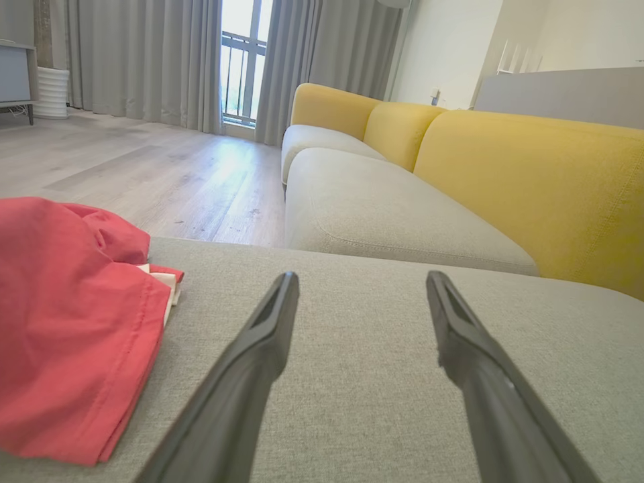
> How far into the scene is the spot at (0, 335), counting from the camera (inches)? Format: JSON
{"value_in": 6.4}
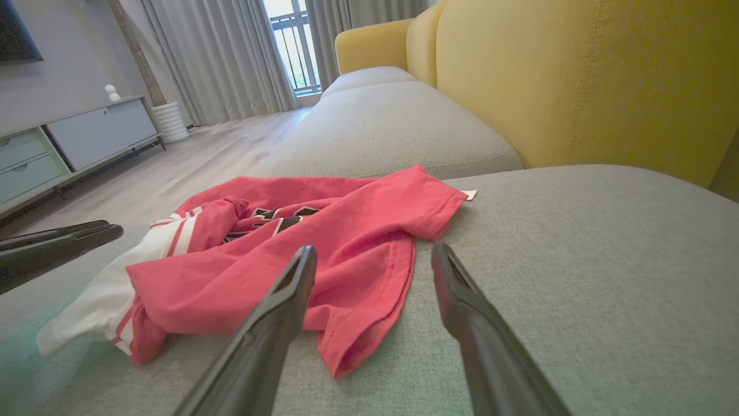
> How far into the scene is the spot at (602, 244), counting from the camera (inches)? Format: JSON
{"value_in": 8.5}
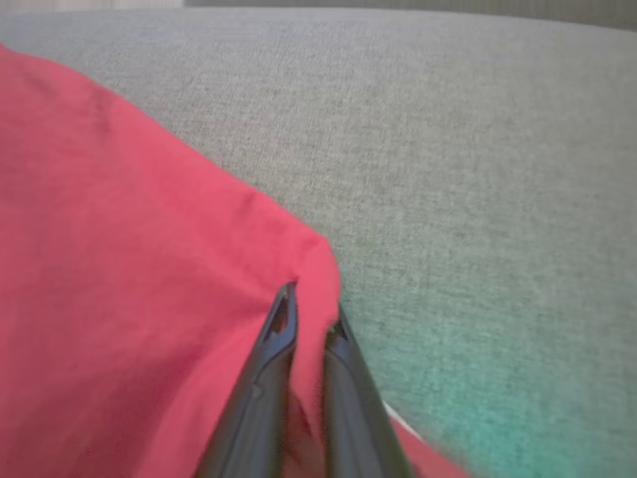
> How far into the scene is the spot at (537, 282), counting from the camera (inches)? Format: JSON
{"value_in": 4.2}
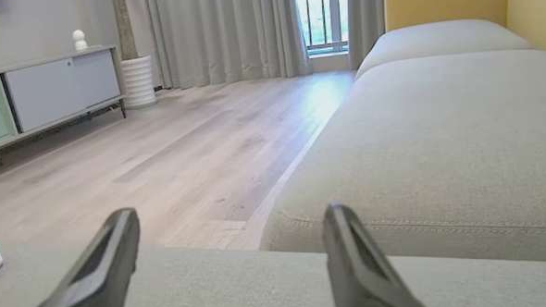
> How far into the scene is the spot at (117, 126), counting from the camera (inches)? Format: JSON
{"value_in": 114.7}
